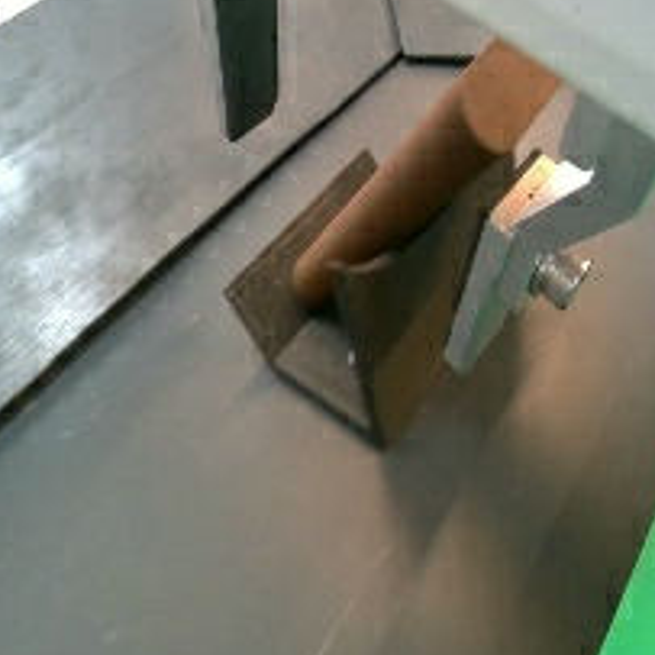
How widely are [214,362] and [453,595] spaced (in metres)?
0.172

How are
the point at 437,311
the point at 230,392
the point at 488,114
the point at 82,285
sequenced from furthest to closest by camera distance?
the point at 82,285 > the point at 230,392 > the point at 437,311 > the point at 488,114

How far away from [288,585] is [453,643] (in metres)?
0.065

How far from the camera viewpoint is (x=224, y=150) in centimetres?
41.3

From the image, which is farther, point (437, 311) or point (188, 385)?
point (188, 385)

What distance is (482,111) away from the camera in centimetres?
15.2

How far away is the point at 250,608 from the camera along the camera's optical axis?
0.199 metres

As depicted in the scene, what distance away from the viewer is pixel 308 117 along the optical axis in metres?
0.450

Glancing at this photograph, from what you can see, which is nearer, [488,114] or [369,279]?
[488,114]

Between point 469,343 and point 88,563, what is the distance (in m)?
0.200

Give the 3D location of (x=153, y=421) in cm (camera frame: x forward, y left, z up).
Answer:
(28.4, 9.9, -4.0)

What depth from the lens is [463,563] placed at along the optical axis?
0.186 meters

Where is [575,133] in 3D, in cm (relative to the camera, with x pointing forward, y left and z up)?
(9.7, -4.7, 2.8)

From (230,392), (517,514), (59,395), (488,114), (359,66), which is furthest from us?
(359,66)

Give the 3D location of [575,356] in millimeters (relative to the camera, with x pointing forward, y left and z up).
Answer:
(226, -110, -10)

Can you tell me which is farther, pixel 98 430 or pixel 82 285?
pixel 82 285

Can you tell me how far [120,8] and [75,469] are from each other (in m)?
0.300

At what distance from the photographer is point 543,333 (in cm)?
23.9

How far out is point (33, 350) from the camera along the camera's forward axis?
0.333 m

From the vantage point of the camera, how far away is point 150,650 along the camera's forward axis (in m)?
0.200

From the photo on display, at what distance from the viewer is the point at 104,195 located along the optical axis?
37.4cm

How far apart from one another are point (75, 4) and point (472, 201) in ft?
1.183

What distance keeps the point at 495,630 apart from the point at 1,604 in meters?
0.222
